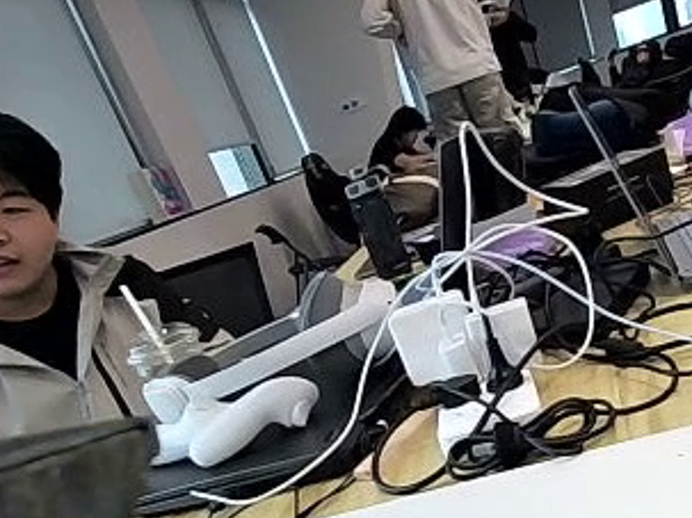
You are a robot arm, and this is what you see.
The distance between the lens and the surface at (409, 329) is 66.1 centimetres.
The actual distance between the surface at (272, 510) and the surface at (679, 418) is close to 34.9 centimetres.
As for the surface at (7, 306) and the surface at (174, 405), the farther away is the surface at (7, 306).
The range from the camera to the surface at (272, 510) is 59.4 centimetres.
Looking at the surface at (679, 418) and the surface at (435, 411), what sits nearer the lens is the surface at (679, 418).
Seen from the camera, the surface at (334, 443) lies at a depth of 61.0 centimetres.
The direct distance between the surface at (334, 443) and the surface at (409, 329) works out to 13.1 centimetres.
